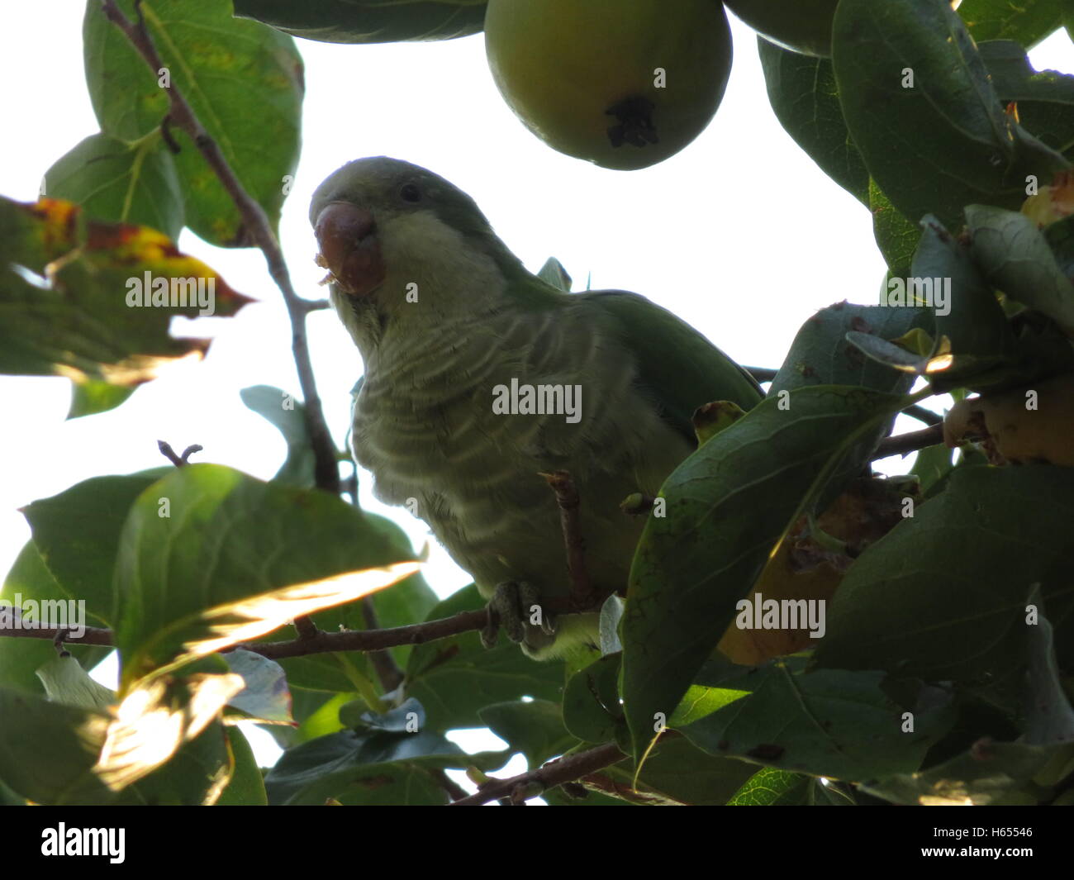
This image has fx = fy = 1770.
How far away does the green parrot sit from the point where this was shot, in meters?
0.416 m
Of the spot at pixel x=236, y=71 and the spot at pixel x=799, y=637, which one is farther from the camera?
the spot at pixel x=236, y=71
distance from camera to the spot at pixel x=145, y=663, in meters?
0.264 m
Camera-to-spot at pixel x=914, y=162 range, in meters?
0.300 m
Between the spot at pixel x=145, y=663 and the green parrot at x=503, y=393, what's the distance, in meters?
0.166 m
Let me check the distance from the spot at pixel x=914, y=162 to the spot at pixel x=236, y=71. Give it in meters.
0.212 m
